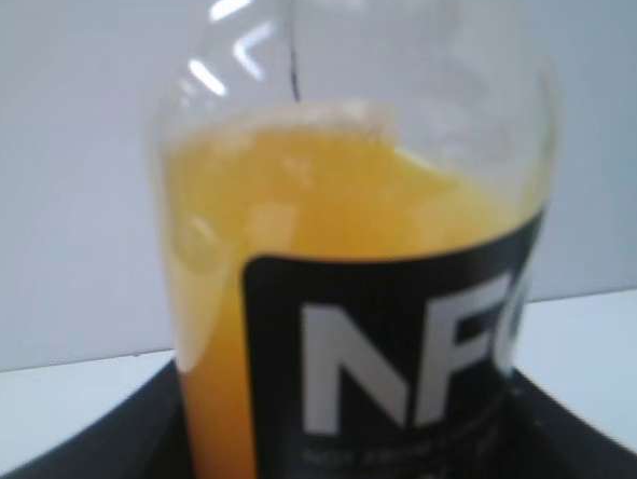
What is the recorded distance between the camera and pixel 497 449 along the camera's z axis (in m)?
0.090

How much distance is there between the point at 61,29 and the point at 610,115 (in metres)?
0.315

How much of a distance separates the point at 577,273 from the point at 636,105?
0.116 meters

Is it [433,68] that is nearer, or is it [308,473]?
[308,473]

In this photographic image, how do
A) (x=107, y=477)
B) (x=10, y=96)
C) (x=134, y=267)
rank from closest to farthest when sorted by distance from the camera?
(x=107, y=477) < (x=10, y=96) < (x=134, y=267)

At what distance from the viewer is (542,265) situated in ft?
1.195

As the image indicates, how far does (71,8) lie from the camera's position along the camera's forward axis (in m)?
0.267

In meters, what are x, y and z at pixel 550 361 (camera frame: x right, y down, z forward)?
(0.135, 0.071, 0.311)

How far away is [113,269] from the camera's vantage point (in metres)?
0.331

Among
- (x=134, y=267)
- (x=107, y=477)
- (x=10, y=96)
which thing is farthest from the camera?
(x=134, y=267)

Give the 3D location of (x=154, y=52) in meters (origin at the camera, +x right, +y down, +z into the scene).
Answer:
(-0.086, -0.098, 0.280)

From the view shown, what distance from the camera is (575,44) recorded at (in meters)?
0.304

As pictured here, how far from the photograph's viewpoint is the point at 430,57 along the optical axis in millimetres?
286

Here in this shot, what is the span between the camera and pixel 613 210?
13.82 inches

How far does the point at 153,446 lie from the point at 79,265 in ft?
0.922

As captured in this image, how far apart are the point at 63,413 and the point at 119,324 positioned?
62 mm

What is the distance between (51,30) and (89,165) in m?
0.072

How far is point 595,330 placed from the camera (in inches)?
13.14

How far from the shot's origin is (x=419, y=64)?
0.285 m

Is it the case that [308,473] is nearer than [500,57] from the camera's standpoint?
Yes

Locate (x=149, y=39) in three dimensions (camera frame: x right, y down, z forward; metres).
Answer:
(-0.088, -0.104, 0.277)

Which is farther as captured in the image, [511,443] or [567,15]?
[567,15]
